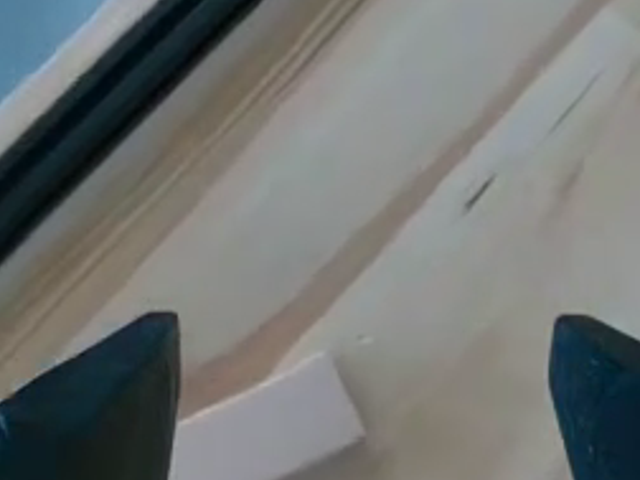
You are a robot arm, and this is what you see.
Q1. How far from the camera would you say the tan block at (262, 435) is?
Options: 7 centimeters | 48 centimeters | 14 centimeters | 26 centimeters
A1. 26 centimeters

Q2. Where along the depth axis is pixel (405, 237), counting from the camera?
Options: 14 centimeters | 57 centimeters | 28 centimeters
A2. 28 centimeters

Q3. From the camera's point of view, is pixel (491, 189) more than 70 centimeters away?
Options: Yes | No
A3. No

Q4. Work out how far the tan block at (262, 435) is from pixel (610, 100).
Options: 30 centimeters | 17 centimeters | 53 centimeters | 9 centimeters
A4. 17 centimeters

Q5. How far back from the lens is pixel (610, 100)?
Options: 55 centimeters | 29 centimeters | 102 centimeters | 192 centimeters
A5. 29 centimeters

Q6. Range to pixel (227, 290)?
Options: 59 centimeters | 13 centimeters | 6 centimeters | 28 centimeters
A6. 28 centimeters

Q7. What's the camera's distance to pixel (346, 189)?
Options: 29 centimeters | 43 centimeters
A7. 29 centimeters

